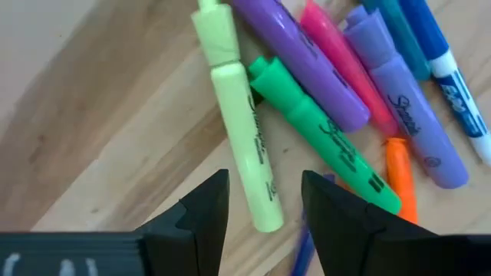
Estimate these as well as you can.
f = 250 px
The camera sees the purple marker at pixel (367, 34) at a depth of 12 centimeters.
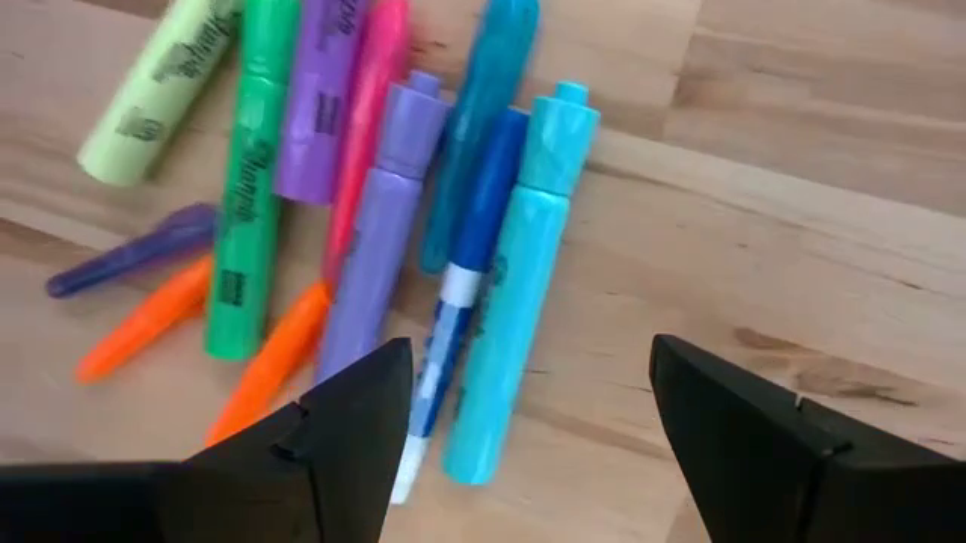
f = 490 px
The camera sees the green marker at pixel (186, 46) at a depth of 15 centimeters.
